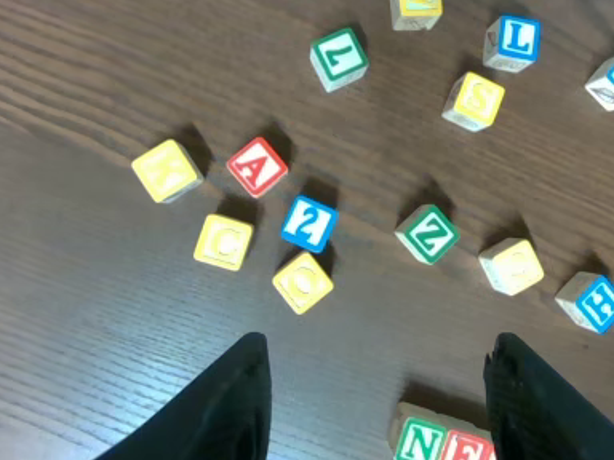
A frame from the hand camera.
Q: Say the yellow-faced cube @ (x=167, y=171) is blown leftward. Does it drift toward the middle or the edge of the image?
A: the edge
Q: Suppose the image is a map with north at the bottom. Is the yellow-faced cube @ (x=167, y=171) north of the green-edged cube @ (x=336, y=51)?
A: yes
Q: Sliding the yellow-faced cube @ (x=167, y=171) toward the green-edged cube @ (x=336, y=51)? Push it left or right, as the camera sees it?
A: right
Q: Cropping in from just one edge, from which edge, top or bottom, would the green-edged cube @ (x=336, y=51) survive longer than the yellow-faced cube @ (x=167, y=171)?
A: bottom
